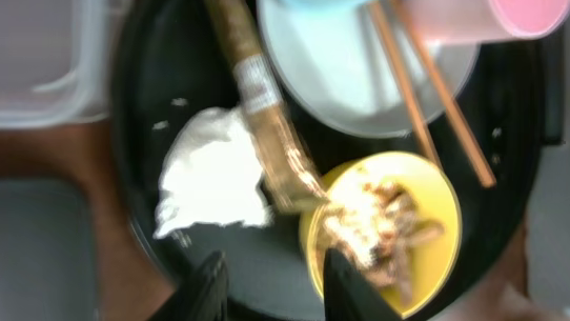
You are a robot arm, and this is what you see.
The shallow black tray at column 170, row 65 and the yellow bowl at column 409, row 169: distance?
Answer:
about 19.0 centimeters
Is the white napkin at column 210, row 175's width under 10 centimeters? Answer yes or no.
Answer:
yes
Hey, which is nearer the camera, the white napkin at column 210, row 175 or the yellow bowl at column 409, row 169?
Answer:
the white napkin
